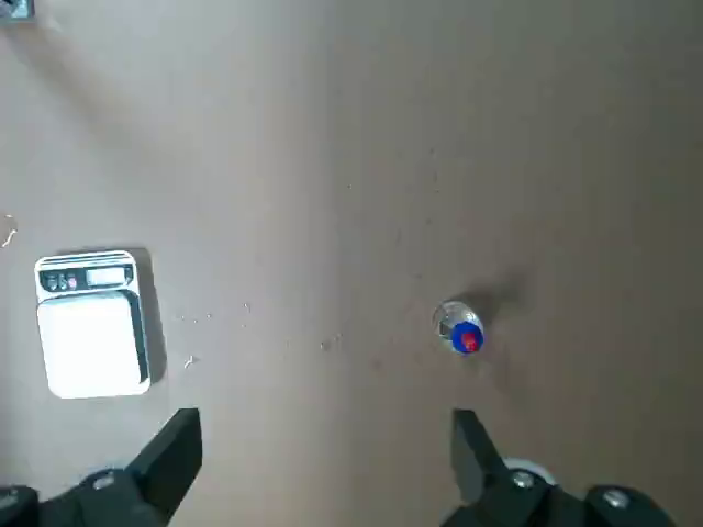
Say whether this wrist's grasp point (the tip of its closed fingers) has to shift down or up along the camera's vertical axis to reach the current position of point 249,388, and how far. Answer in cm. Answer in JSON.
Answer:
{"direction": "down", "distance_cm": 12.3}

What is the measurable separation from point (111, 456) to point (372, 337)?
0.435 meters

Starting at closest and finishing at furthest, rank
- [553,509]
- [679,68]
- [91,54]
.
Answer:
1. [553,509]
2. [679,68]
3. [91,54]

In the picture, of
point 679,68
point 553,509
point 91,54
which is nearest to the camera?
point 553,509

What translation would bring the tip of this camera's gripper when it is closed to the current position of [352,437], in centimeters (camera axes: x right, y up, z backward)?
(0.7, -19.4, -45.7)

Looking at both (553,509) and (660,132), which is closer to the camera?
(553,509)

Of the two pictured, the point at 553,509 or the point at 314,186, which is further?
the point at 314,186

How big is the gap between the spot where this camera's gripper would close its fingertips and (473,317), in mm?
397

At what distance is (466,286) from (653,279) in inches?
9.86

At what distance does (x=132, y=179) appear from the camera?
59.6 cm

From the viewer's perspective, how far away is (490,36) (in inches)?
21.81

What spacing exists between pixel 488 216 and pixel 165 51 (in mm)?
496

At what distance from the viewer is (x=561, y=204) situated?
568mm

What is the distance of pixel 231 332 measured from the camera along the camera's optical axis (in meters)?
0.608

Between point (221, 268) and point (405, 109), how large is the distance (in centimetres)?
33.6

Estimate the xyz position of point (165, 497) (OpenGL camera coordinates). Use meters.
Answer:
(-0.051, -0.063, -0.114)

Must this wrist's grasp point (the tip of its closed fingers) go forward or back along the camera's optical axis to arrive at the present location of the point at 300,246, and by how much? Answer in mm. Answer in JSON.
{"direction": "forward", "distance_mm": 436}

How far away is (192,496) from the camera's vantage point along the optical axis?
0.633 meters

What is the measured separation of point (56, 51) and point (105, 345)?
1.362ft

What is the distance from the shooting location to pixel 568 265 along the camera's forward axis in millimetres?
574

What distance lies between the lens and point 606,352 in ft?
1.908

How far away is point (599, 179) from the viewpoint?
1.844ft

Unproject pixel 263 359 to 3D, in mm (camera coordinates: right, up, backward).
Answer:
(-129, -135, -609)

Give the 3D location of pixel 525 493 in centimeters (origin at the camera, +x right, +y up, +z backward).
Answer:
(3.7, -4.9, -9.0)

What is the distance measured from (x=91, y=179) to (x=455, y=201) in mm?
511

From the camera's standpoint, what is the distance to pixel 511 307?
583 mm
